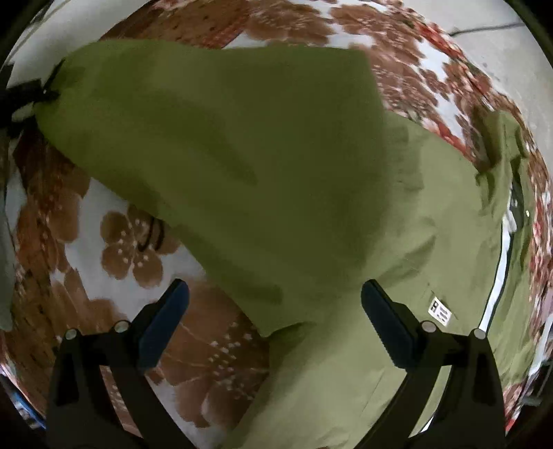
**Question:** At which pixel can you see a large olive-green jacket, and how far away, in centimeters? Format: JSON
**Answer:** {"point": [276, 155], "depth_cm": 16}

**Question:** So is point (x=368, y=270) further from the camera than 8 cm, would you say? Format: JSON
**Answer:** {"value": true}

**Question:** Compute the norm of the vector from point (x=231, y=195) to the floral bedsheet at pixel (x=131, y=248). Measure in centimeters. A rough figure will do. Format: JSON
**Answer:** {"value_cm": 10}

